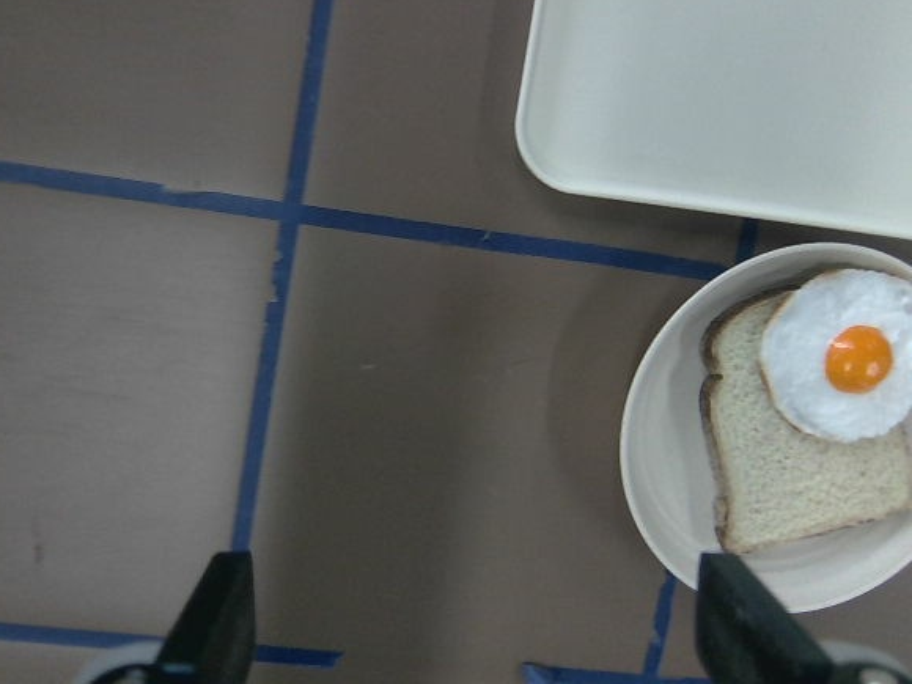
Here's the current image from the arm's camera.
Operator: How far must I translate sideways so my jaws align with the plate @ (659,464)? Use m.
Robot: 0.118 meters to the right
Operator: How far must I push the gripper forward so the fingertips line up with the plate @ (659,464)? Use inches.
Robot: 9.0 inches
